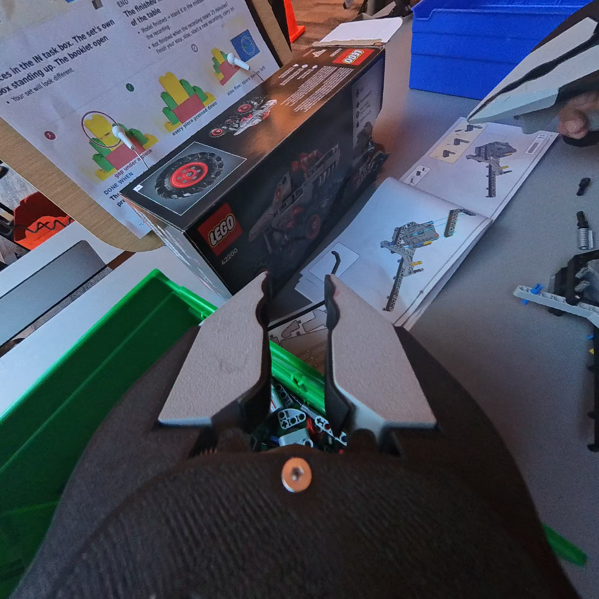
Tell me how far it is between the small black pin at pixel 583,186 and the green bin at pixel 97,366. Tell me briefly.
Around 52 centimetres, point to point.
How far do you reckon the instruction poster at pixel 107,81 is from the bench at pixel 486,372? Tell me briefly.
Just about 43 centimetres.
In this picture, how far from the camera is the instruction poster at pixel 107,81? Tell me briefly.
I'd say 23 centimetres.
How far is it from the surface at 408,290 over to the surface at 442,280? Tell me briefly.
Close to 4 centimetres.
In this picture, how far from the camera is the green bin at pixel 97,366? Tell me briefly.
Depth: 20 centimetres.
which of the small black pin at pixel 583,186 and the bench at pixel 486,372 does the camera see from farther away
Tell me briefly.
The small black pin is further away.
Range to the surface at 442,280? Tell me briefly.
Approximately 26 centimetres.
